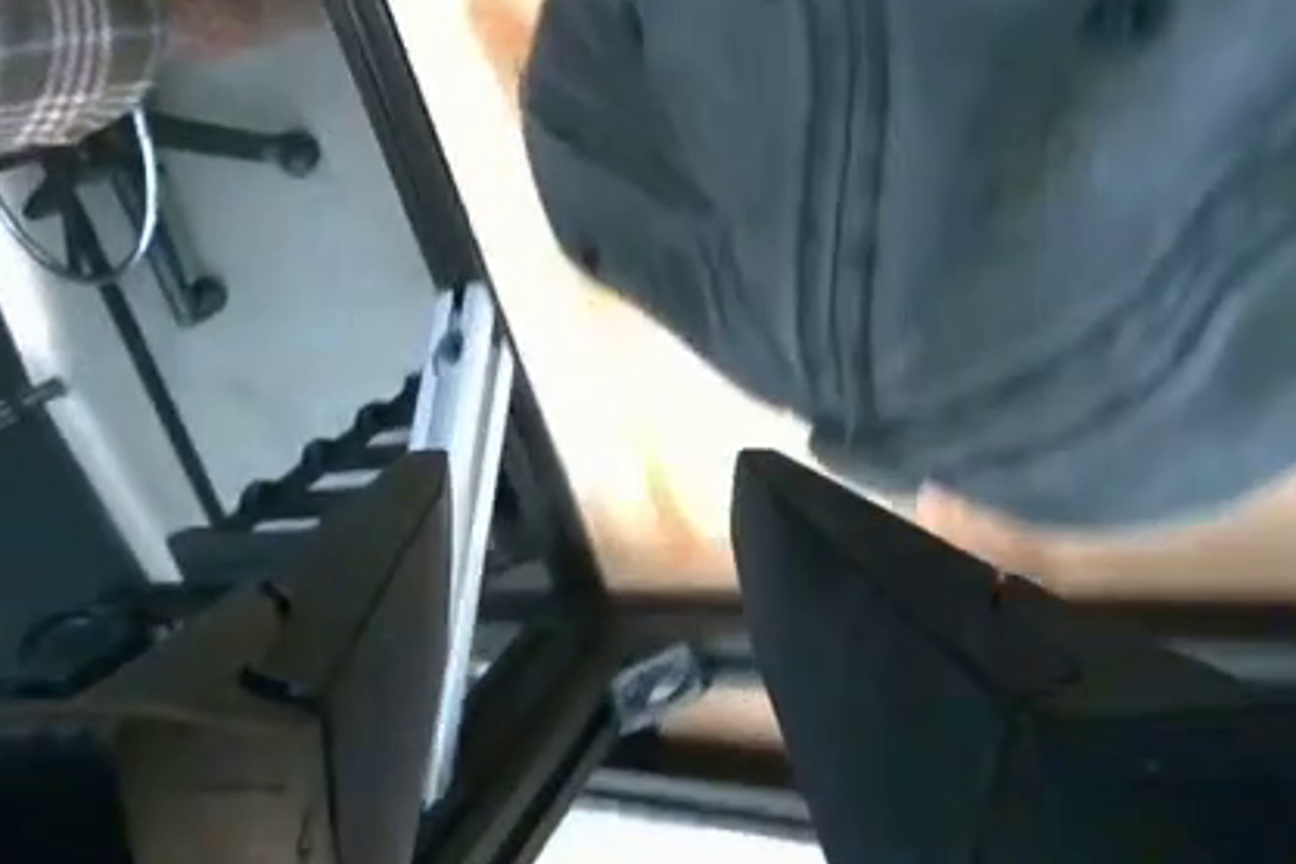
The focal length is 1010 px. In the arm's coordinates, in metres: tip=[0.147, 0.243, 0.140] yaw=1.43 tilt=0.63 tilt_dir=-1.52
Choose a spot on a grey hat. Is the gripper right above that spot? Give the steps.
Grey hat: pixel (1008, 66)
Spot straight below the gripper: (801, 305)
Offset right in the image ≈ 0.020 m
Offset up in the image ≈ 0.037 m
Image right, in the arm's axes = (cos(yaw), sin(yaw)) = (cos(1.43), sin(1.43)) = (0.140, 0.990)
Image up, in the arm's axes = (-sin(yaw), cos(yaw)) = (-0.990, 0.140)
Move = offset right · image right + offset up · image up = 0.020 · (0.140, 0.990) + 0.037 · (-0.990, 0.140) = (-0.034, 0.025) m
New position = tip + move = (0.147, 0.243) + (-0.034, 0.025) = (0.113, 0.268) m
Length of the move = √((-0.034)² + 0.025²) = 0.042 m
Lined up (within 0.02 m)? 0.042 ≥ 0.02, so no
